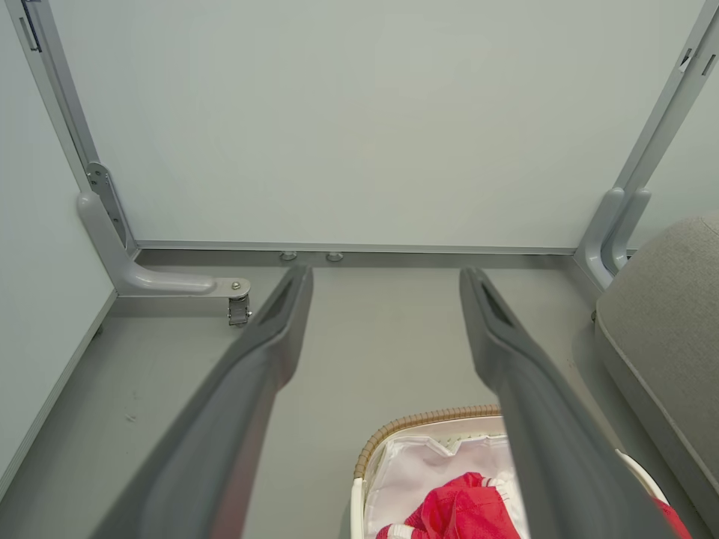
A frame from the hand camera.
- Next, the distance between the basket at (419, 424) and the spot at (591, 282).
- about 67.0 cm
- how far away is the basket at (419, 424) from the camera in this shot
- about 41.5 cm
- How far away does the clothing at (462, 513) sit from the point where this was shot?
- about 35.8 cm
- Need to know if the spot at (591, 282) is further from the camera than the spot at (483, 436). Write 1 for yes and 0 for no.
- 1
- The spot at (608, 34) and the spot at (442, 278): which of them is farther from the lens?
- the spot at (442, 278)
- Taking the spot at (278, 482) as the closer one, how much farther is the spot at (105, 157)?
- about 15.4 cm
